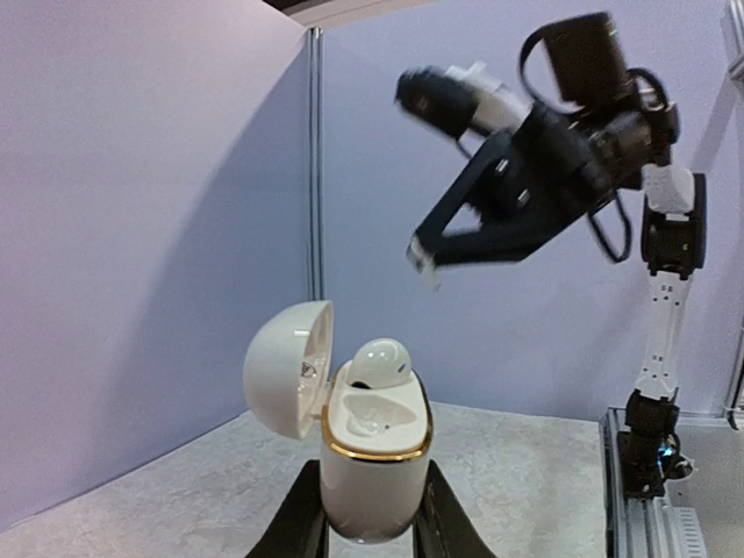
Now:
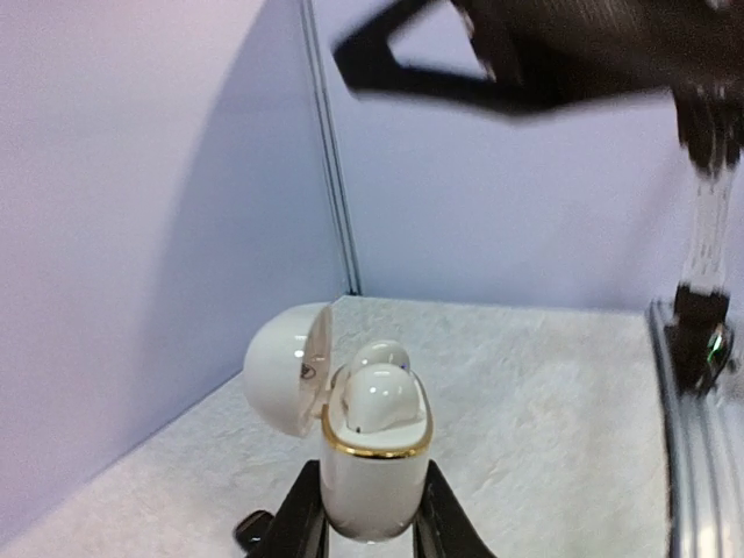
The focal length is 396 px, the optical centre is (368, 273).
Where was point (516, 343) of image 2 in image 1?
[472, 441]
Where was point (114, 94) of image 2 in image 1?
[125, 148]
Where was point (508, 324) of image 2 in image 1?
[466, 423]
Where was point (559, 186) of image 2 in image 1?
[529, 296]
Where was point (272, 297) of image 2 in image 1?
[241, 368]
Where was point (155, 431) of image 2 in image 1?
[111, 478]
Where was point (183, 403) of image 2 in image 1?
[141, 457]
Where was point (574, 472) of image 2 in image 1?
out of view
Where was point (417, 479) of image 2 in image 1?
on the gripper
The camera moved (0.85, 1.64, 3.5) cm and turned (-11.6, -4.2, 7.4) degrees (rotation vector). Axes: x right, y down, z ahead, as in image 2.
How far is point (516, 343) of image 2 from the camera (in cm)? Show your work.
Match in image 1: (472, 441)
Lens distortion: too large to triangulate
Depth by eye ≈ 65.4 cm
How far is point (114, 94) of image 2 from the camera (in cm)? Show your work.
Match in image 1: (125, 148)
Lens distortion: too large to triangulate
Depth by eye ≈ 48.6 cm
